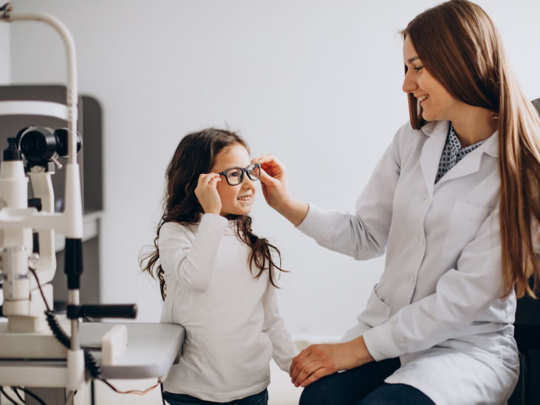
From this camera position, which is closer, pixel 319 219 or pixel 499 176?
pixel 499 176

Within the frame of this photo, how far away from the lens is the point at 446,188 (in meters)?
1.21

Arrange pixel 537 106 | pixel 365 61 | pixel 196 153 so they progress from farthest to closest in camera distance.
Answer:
pixel 365 61 > pixel 537 106 > pixel 196 153

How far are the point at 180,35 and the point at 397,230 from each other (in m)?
1.87

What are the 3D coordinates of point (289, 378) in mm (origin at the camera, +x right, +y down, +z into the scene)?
(98, 858, 2348)

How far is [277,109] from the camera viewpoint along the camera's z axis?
8.68ft

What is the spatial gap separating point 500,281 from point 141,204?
2.05 m

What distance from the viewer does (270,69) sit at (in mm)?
2633

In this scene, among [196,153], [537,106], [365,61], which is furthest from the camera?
[365,61]

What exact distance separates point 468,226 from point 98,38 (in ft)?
7.46

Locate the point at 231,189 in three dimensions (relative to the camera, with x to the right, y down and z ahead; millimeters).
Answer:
(-103, -36, 1288)

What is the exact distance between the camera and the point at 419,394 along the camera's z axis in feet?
3.30

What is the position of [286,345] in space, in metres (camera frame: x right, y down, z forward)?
(0.04, 0.39, 1.30)

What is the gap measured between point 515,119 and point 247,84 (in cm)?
175

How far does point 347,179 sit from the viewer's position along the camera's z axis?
2646 millimetres

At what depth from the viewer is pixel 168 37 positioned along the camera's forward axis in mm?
2648

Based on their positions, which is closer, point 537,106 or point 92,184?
point 537,106

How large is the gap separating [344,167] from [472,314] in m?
1.60

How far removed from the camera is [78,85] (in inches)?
106

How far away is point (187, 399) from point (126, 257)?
1.69 meters

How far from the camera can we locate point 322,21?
2595mm

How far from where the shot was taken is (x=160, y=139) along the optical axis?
269cm

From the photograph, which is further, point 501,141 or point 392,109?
point 392,109
